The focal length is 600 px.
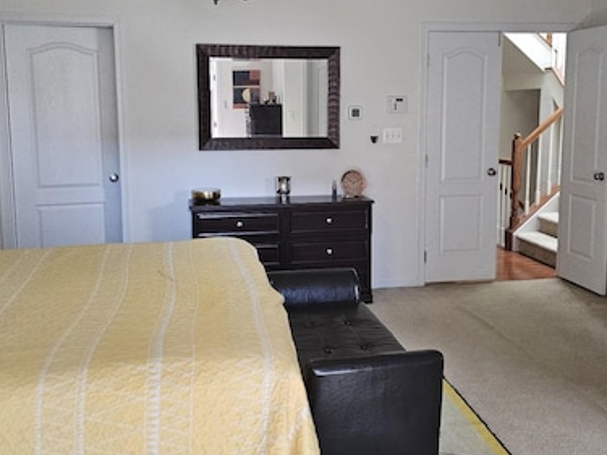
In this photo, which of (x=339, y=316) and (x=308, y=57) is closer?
(x=339, y=316)

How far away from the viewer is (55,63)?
14.2 ft

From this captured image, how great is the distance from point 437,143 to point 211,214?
197cm

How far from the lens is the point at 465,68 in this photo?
15.7ft

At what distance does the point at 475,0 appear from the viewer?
182 inches

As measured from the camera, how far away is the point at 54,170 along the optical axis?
4.44 meters

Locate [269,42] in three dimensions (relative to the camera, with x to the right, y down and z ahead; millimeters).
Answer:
(-259, -1406, 4436)

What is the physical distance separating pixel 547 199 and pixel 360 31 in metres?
2.98

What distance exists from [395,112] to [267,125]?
1035mm

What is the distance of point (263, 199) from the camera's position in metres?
4.47

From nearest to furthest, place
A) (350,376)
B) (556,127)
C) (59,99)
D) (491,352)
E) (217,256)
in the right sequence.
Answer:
(350,376) → (217,256) → (491,352) → (59,99) → (556,127)

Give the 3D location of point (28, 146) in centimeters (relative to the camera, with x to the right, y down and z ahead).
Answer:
(-201, -60, 437)

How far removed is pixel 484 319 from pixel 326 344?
2.04 meters

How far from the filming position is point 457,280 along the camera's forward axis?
201 inches

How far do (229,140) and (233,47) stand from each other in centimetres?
69

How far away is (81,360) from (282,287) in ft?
4.33

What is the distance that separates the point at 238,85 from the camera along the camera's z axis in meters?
4.46

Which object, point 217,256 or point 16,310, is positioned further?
point 217,256

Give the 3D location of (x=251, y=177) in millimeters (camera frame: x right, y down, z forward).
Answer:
(-400, -394, 4598)

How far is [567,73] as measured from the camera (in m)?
4.79

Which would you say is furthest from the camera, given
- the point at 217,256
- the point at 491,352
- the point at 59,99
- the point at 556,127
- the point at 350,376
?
the point at 556,127

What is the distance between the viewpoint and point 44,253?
290 cm

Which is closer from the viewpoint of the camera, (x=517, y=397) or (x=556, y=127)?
(x=517, y=397)
